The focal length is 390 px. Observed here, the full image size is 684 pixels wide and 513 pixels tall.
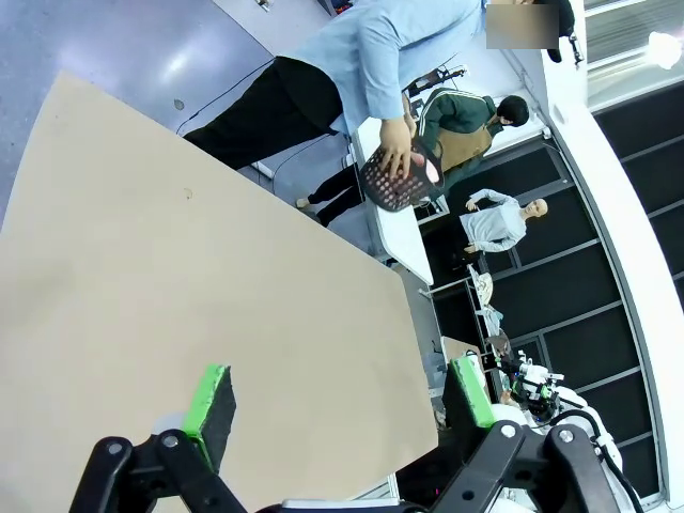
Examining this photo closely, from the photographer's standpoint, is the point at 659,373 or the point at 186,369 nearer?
the point at 186,369

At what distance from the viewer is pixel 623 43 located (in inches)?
127.15

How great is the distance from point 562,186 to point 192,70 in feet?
15.574

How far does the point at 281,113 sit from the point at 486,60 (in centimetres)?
416.6

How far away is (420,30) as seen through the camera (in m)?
0.923

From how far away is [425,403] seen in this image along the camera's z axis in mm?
1131

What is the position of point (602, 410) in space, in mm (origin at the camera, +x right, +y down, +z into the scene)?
(3097, 1759, 3623)

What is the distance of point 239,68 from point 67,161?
105.98 inches

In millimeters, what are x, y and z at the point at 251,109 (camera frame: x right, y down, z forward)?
(-269, -460, 1083)

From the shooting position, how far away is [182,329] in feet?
1.477

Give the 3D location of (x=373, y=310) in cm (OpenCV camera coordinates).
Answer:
(8.4, 12.5, 100.6)

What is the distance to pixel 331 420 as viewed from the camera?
66.5cm

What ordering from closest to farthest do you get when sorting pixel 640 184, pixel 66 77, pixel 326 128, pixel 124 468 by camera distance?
1. pixel 124 468
2. pixel 66 77
3. pixel 326 128
4. pixel 640 184

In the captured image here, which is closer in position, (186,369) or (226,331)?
(186,369)

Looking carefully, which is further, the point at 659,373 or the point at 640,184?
the point at 640,184

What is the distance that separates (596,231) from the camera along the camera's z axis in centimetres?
426.1

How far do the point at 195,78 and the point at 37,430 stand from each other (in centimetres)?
233.3

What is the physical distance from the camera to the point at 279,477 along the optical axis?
497 mm

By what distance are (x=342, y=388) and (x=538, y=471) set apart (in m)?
0.675

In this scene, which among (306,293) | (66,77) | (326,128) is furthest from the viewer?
(326,128)

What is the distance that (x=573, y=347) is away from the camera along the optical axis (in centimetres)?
407.6

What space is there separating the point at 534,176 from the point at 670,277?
2396 millimetres

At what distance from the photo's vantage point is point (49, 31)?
1153mm
